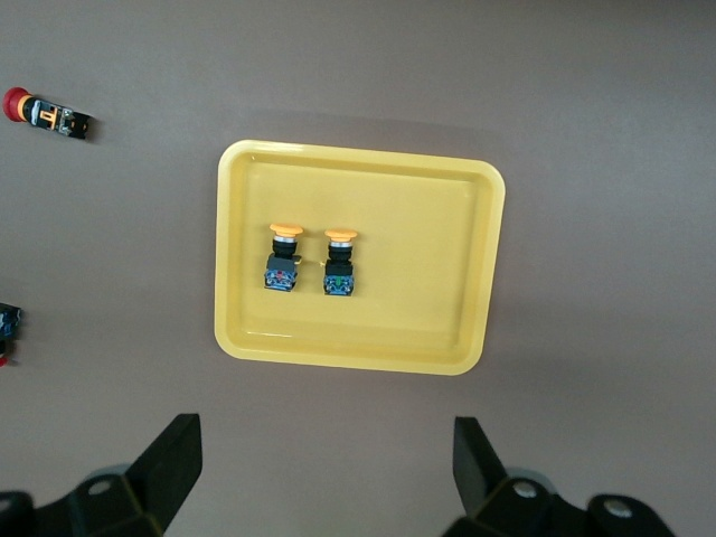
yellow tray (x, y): <359, 156>
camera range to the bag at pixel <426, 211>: no bag visible
